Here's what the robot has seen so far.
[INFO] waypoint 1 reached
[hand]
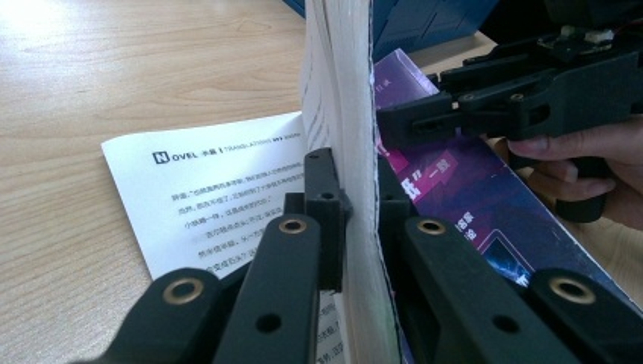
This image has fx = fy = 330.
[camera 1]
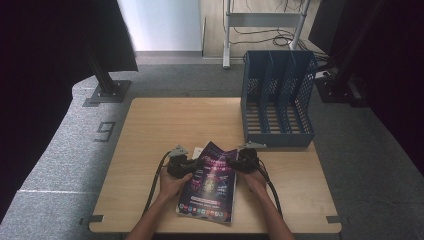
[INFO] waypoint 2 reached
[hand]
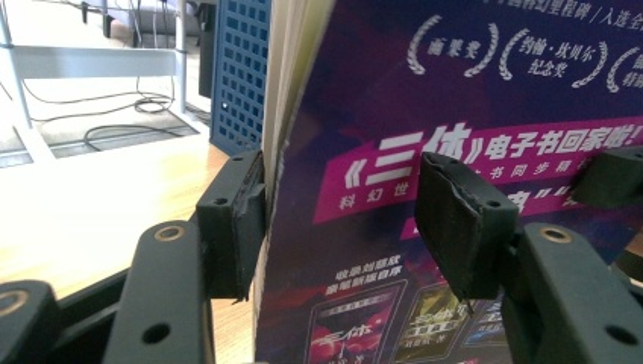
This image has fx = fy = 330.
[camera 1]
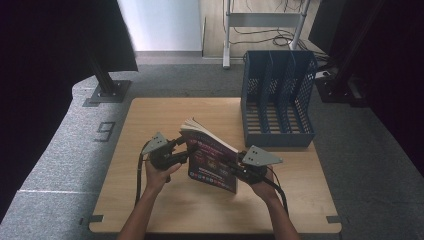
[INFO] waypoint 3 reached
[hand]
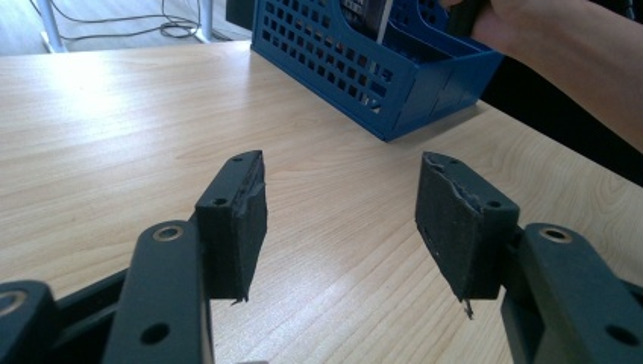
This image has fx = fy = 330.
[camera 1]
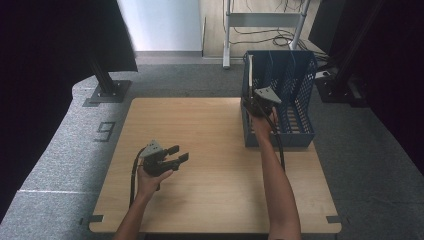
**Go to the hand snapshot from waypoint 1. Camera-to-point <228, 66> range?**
Approximately 8 inches

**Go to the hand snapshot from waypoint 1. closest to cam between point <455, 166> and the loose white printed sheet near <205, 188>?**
The loose white printed sheet near <205, 188>

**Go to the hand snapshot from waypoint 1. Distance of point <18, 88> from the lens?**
Approximately 6 inches

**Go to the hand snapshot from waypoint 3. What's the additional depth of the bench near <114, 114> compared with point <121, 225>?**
Approximately 3 inches

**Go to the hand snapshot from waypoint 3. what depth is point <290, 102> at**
Approximately 15 inches

